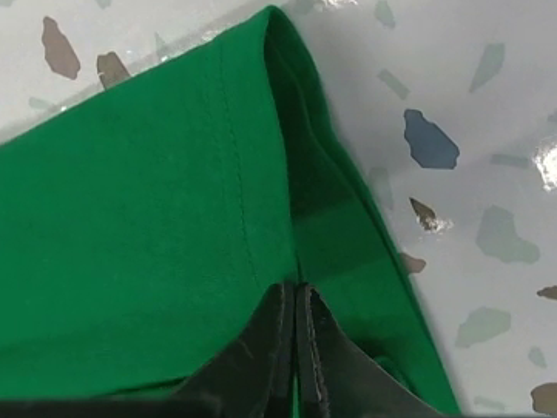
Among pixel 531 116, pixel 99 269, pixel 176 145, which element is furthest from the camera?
pixel 99 269

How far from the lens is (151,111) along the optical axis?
19.7cm

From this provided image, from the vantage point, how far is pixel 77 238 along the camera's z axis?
220mm

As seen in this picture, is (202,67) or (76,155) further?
(76,155)

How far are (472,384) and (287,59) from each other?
0.12 meters

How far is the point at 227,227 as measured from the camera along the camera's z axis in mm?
198

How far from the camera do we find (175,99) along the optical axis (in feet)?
0.64

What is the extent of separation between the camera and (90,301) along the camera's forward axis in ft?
0.74

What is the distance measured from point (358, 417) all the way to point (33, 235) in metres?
0.18

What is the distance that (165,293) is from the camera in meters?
0.21

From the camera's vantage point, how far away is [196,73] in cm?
18.9

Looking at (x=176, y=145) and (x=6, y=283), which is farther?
(x=6, y=283)

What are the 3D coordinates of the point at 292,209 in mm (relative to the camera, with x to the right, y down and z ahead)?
(4, 0, 190)

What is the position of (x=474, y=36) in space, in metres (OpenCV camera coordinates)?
(0.055, -0.048, 0.168)

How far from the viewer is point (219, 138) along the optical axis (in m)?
0.19

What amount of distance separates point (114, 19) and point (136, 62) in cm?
1.5

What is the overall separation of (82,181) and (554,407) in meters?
0.18

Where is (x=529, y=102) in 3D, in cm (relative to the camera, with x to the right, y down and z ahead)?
(7.1, -3.0, 17.0)

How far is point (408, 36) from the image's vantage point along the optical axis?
0.568ft

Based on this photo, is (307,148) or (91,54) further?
(91,54)

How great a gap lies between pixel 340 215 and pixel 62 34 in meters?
0.11

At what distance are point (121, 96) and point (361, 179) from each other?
8.3cm

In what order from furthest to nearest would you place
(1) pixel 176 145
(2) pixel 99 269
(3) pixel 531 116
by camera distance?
(2) pixel 99 269 > (1) pixel 176 145 > (3) pixel 531 116
